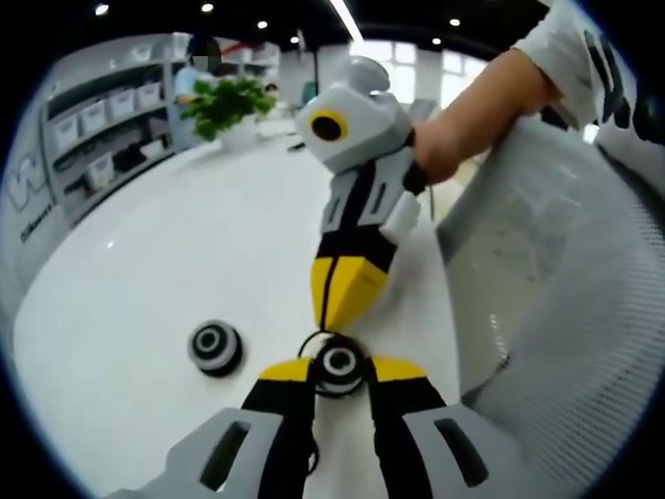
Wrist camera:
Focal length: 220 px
The camera sees pixel <316, 150> at a depth of 16.1 cm.
Between pixel <208, 164> and pixel <318, 133>, the distance is 63.7 cm.
Pixel <318, 133> and pixel <167, 163> differ in depth, and the closer of them is pixel <318, 133>.
From the lens, pixel <167, 375> is about 12.1 cm away.
